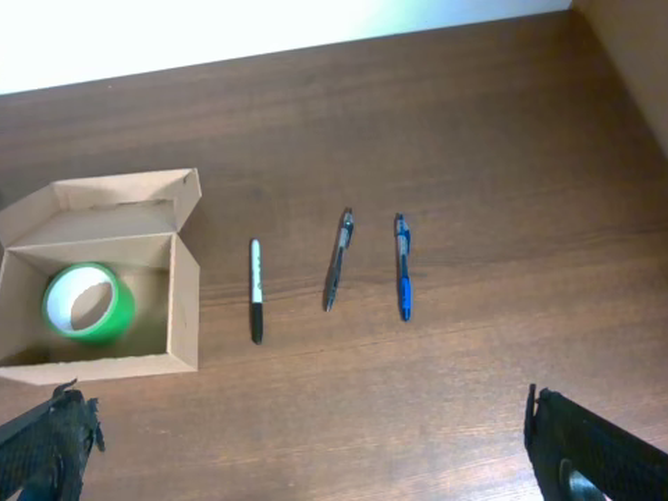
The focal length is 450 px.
> Which of the two, pixel (564, 25) or pixel (18, 142), is further from the camera?
Pixel (564, 25) is farther.
> What is the true 3D distance from pixel (109, 78) to pixel (529, 281)?
Roughly 69.8 centimeters.
> What's the spatial distance between pixel (636, 174) and pixel (124, 77)?
I get 77.9 centimeters.
